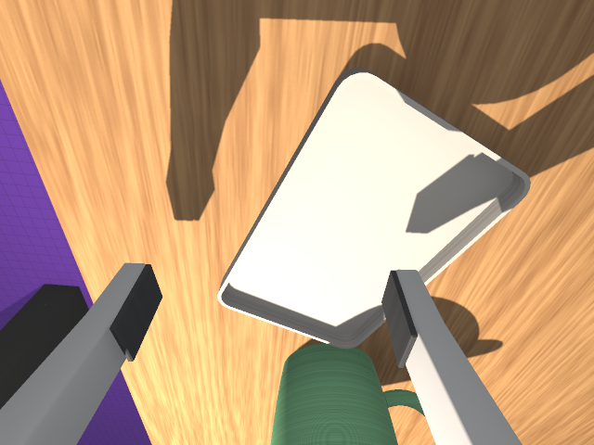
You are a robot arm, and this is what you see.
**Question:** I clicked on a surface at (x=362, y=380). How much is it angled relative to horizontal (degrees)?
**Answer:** About 84 degrees.

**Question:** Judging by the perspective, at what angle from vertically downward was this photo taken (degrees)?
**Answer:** About 35 degrees.

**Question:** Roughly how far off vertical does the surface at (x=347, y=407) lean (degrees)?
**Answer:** About 3 degrees.

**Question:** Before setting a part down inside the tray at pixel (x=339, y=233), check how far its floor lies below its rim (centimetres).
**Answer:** About 0.9 cm.

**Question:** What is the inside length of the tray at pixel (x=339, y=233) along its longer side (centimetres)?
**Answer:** About 13.8 cm.

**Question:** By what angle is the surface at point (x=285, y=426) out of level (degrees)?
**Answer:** About 87 degrees.

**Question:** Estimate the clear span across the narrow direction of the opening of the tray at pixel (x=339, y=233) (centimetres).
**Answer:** About 9.2 cm.

